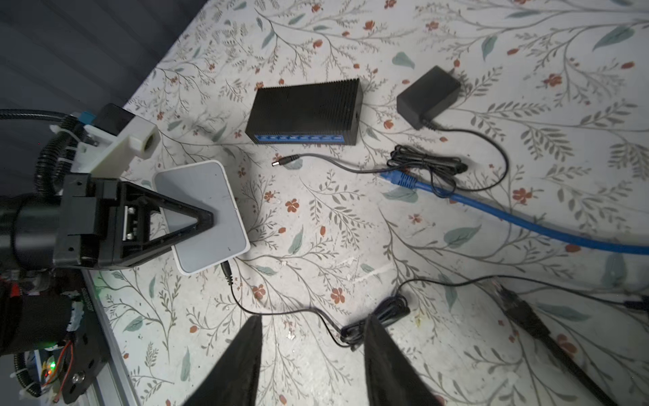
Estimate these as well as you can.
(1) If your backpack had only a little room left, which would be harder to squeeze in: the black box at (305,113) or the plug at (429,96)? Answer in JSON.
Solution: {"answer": "the black box"}
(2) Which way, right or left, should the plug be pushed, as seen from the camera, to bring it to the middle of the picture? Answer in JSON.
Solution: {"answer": "left"}
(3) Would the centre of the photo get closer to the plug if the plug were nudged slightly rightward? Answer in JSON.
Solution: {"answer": "no"}
